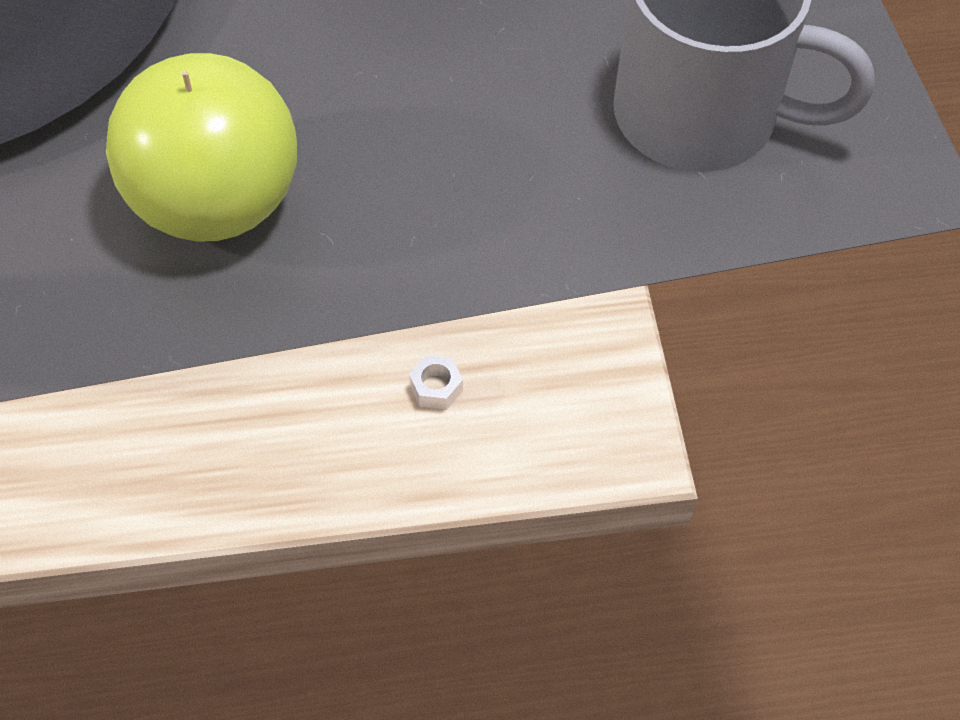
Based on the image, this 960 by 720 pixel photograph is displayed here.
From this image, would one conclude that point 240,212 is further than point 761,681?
No

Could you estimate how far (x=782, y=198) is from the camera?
0.648 metres

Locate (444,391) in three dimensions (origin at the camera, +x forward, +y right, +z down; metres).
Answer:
(0.583, -0.014, 0.013)

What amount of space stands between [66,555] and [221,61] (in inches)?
8.30

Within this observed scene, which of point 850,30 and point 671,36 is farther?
point 850,30

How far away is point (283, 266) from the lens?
24.60 inches

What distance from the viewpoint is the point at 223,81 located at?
1.916 feet

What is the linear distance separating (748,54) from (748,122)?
47mm

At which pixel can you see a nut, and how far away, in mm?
(431, 370), 594 mm

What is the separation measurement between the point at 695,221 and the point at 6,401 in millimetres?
307

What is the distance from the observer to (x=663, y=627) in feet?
4.865

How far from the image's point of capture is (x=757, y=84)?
609 millimetres

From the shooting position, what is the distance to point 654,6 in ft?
2.151

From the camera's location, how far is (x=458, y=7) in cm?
70.5

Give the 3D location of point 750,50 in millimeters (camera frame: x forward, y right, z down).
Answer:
(587, 111, -127)

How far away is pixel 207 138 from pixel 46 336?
0.370 feet

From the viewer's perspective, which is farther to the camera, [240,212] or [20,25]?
[20,25]

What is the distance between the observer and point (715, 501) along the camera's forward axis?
1557 mm
